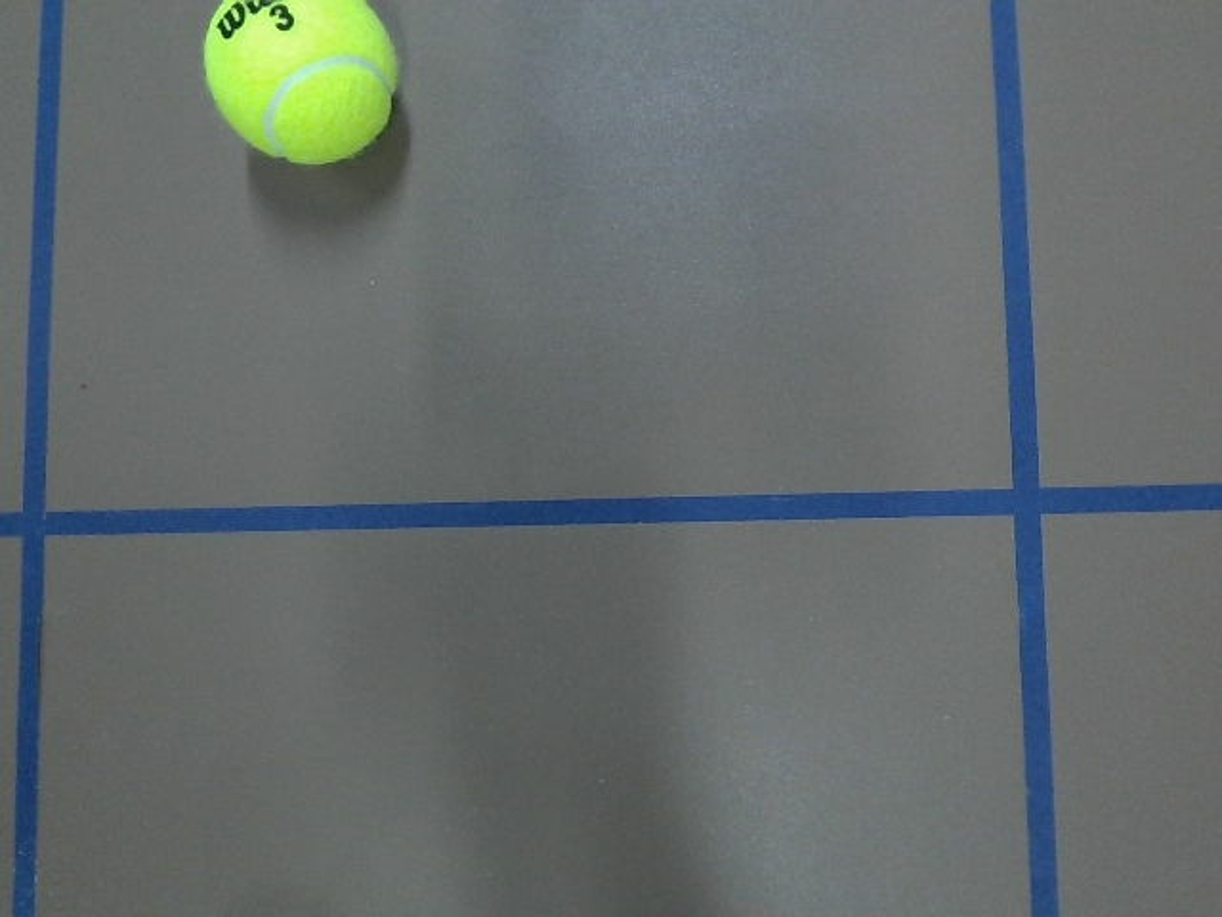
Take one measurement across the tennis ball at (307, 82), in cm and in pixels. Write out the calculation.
True size: about 6.7 cm
Opposite edges: (207, 82), (396, 82)
Size in the image = 396 - 207 = 189 px
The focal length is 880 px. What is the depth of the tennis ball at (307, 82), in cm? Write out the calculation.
Depth = focal length * true size / size in the image = 880 * 6.7 / 189 = 31.2 cm
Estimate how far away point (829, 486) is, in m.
0.346
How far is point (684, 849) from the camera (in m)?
0.343
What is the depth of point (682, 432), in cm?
35.1
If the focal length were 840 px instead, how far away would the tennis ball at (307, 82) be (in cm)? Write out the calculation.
Depth = focal length * true size / size in the image = 840 * 6.7 / 189 = 29.8 cm
